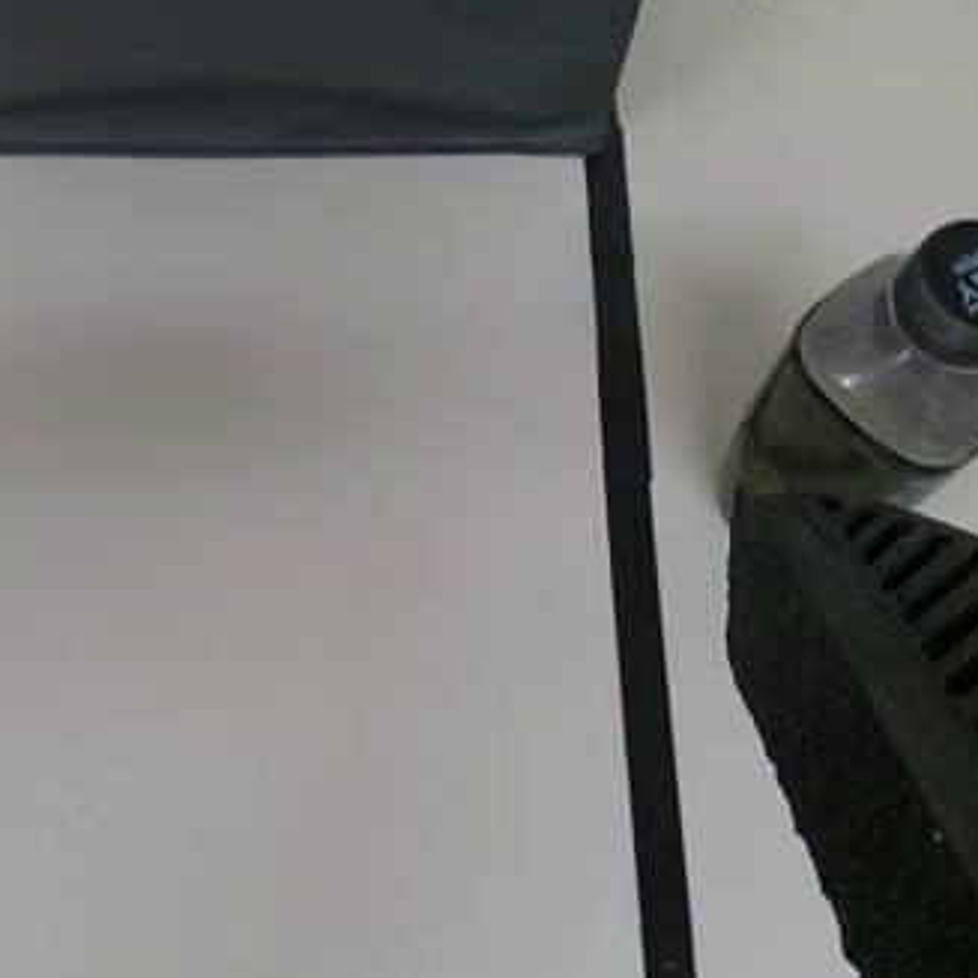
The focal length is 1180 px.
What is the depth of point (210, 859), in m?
0.404
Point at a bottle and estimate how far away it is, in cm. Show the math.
Location: (907, 369)
Opposite edges: (812, 312), (964, 464)
Span in the image = √((964 - 812)² + (464 - 312)²) = 215 px
Physical span ≈ 6.4 cm
Depth = focal length · physical span / span in the image = 1180 · 6.4 / 215 = 35.1 cm
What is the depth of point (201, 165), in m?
0.527
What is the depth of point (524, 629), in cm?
44.3
